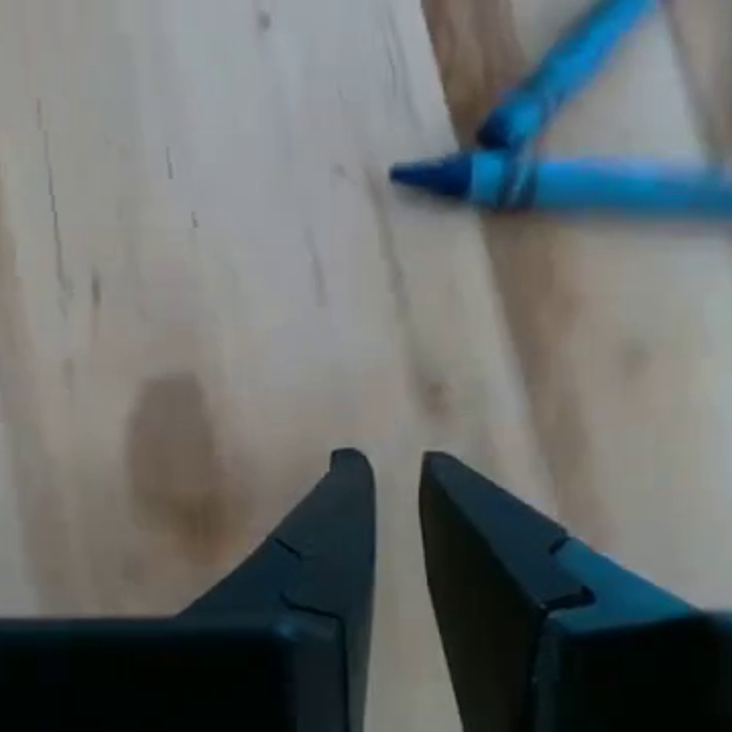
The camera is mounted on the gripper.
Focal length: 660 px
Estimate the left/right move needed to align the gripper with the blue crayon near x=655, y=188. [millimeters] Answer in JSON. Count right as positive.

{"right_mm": 47}

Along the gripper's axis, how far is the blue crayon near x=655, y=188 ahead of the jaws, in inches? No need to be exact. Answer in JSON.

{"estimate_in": 1}

